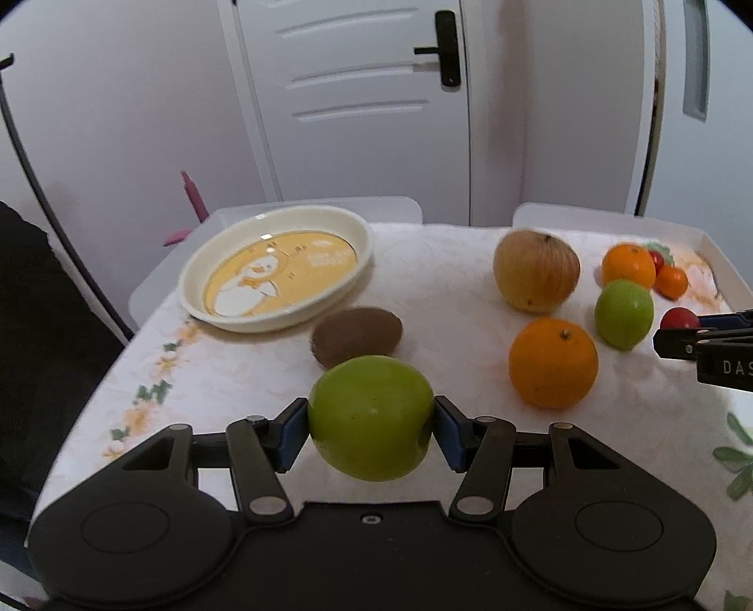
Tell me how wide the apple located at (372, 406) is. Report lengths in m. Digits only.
0.049

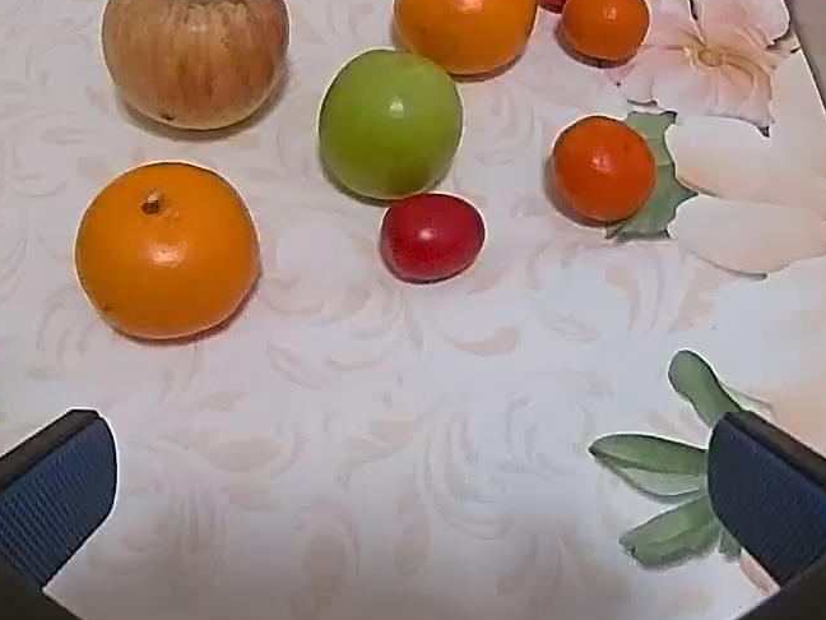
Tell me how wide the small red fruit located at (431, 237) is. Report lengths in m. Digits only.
0.036

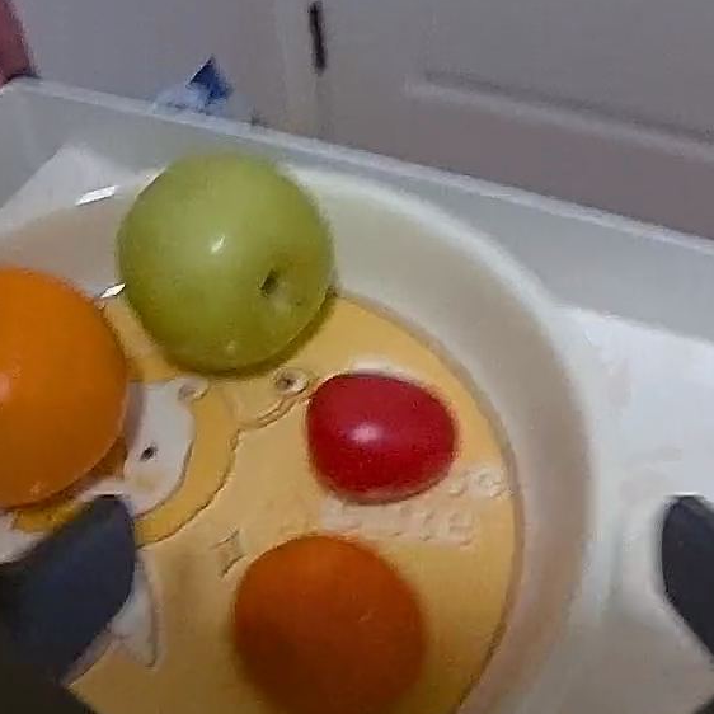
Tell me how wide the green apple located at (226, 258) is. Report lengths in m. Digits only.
0.055

